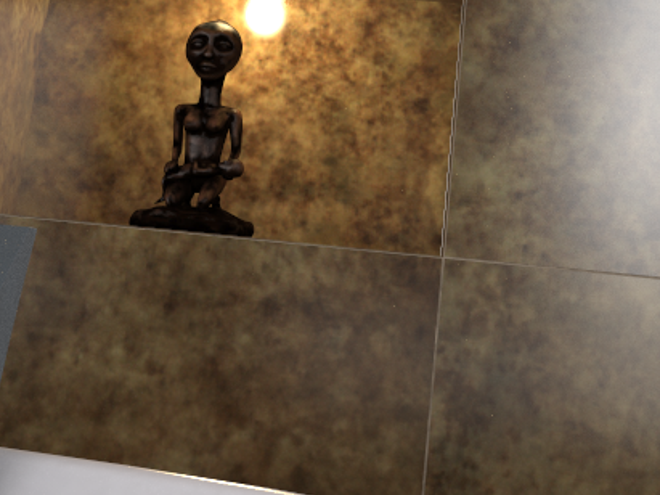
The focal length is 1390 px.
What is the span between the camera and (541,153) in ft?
5.29

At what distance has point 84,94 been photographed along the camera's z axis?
1.95 metres

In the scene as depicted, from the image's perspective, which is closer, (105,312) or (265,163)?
(105,312)

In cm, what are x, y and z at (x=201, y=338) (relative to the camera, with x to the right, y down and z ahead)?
(-14, 10, 164)

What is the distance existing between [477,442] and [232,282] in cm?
33

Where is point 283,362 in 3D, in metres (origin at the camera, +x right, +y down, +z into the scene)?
(-0.05, 0.12, 1.63)

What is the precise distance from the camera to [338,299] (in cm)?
163

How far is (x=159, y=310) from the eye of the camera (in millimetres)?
1640

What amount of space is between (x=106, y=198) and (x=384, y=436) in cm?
56

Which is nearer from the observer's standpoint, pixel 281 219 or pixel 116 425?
pixel 116 425

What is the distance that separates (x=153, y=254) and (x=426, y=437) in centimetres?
37

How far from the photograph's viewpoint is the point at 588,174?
161 centimetres

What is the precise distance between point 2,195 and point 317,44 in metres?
0.46

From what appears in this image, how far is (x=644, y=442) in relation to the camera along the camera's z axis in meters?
1.59

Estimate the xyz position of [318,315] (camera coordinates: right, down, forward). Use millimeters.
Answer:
(-12, 74, 1627)

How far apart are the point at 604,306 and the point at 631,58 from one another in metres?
0.29

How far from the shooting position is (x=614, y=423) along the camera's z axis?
1599mm

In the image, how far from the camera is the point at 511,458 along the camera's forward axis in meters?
1.61

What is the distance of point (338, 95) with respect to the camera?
1.92 metres

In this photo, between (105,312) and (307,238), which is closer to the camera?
(105,312)

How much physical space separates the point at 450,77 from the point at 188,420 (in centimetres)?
60
